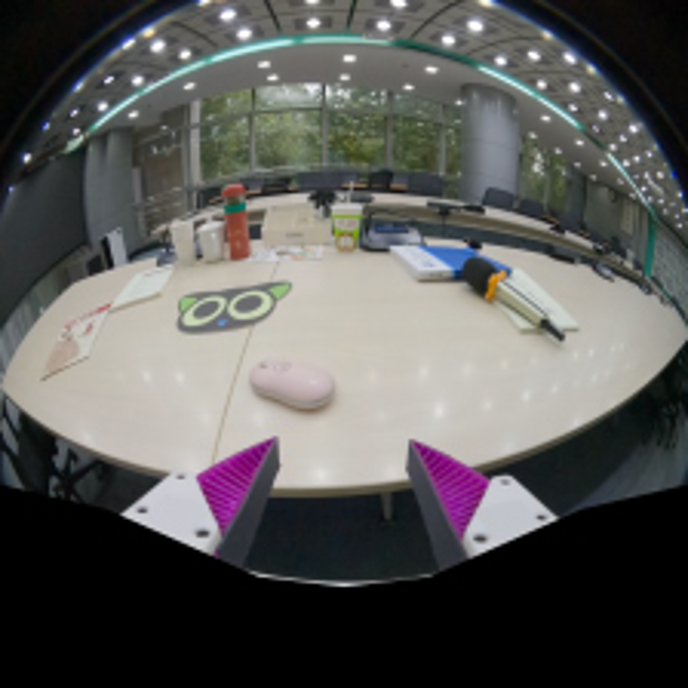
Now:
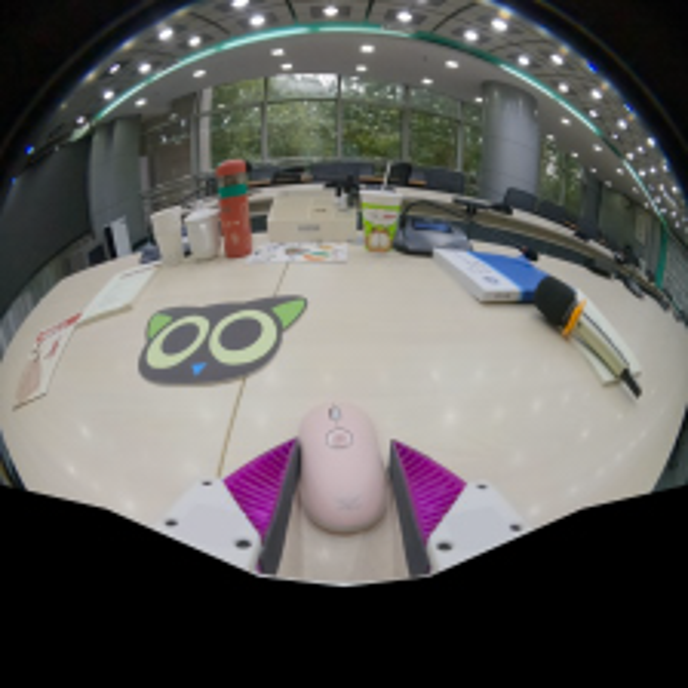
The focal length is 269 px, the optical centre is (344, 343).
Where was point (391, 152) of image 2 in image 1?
[377, 157]
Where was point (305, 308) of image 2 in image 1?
[291, 289]
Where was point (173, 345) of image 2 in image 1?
[202, 313]
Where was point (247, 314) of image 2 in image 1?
[251, 293]
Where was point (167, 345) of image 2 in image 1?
[197, 313]
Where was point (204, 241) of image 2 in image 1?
[213, 247]
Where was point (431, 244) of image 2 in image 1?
[389, 242]
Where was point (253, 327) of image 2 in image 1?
[256, 299]
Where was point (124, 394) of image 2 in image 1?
[168, 342]
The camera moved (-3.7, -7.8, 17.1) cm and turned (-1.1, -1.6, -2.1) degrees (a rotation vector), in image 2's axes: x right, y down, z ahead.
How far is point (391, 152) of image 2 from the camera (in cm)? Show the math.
Match in image 1: (377, 157)
Lens distortion: too large to triangulate
Depth by eye ≈ 417.0 cm
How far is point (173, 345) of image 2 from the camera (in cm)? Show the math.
Match in image 1: (202, 313)
Lens distortion: too large to triangulate
Depth by eye ≈ 29.4 cm
